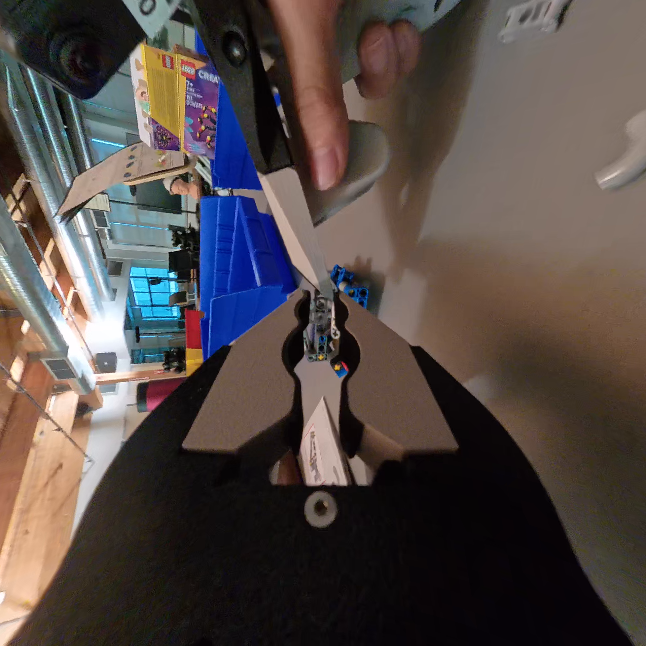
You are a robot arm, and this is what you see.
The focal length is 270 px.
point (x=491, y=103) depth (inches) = 4.8
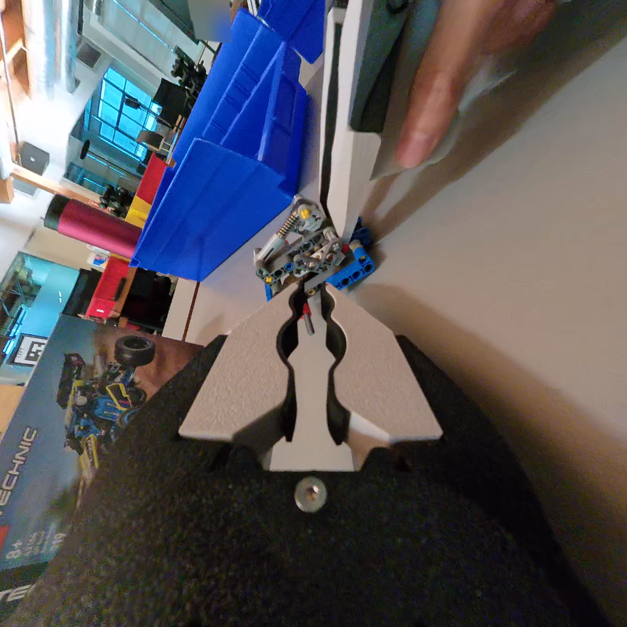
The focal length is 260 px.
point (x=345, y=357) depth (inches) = 3.4
